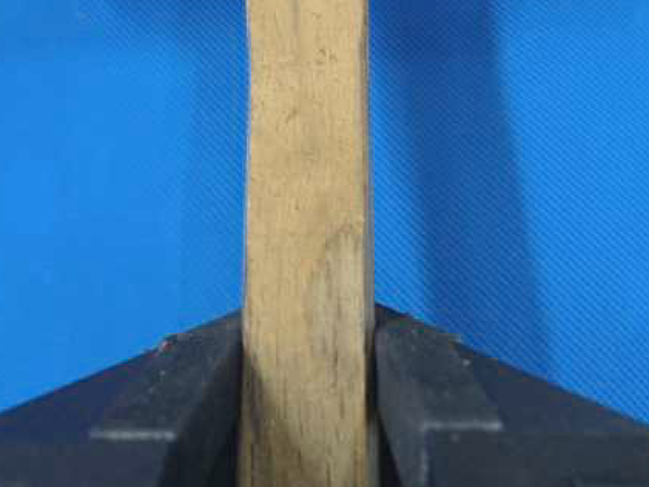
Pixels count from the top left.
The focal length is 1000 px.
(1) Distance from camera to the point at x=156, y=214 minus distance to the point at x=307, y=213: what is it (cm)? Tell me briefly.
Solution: Close to 4.7 cm.
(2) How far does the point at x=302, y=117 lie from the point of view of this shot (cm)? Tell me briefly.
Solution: I'd estimate 12.8 cm.
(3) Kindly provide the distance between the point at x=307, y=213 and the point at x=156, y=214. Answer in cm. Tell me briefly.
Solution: Somewhere around 5.4 cm.
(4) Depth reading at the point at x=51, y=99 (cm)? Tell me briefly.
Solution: Close to 18.2 cm.
